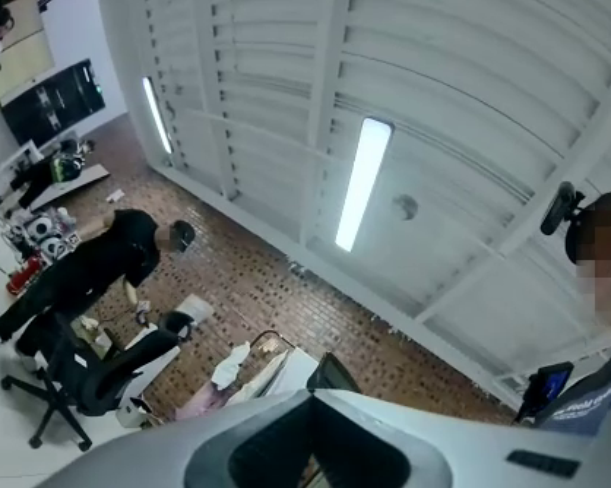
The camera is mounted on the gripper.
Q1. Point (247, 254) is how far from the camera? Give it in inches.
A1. 108.4 in

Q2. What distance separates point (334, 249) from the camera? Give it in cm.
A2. 290.9 cm

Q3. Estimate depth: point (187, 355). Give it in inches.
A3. 74.1 in

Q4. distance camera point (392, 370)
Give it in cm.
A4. 193.7 cm

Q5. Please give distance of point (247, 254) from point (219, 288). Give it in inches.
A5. 22.1 in

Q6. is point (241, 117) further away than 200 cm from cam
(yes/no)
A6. yes

